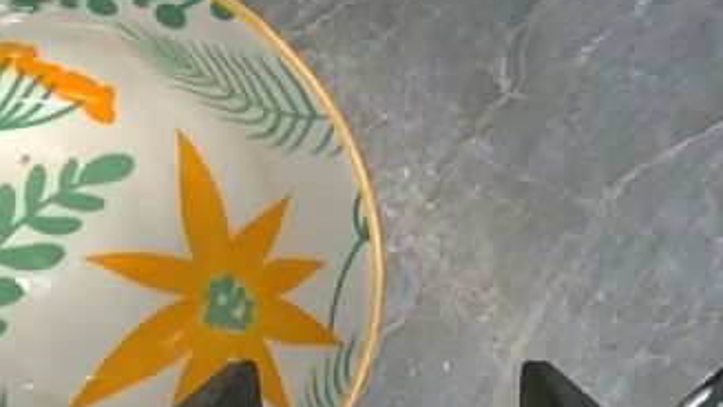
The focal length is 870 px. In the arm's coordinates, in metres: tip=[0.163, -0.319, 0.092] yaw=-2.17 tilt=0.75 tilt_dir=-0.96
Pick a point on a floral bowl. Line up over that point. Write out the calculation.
Floral bowl: pixel (16, 182)
Where the gripper would land: (346, 341)
Offset right in the image ~ -0.063 m
Offset up in the image ~ 0.031 m
Image right, in the arm's axes = (cos(yaw), sin(yaw)) = (cos(-2.17), sin(-2.17)) = (-0.564, -0.826)
Image up, in the arm's axes = (-sin(yaw), cos(yaw)) = (0.826, -0.564)
Move = offset right * image right + offset up * image up = -0.063 * (-0.564, -0.826) + 0.031 * (0.826, -0.564) = (0.061, 0.035) m
Target = tip + move = (0.163, -0.319) + (0.061, 0.035) = (0.224, -0.284) m
Length of the move = sqrt(0.061**2 + 0.035**2) = 0.070 m
Lined up before moving (within 0.02 m)? 0.070 >= 0.02, so no
